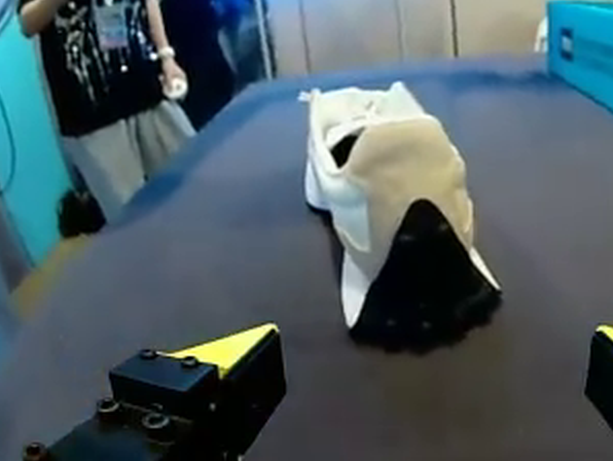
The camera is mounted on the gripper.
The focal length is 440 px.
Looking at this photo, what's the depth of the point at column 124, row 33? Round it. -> ~106 centimeters
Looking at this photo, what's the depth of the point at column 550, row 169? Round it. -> ~37 centimeters
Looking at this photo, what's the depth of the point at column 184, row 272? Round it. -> ~35 centimeters
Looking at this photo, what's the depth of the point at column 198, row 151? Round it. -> ~63 centimeters
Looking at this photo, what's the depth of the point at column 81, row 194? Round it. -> ~228 centimeters
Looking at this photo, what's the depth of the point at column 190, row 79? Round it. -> ~199 centimeters
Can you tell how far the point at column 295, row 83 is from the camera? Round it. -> ~93 centimeters
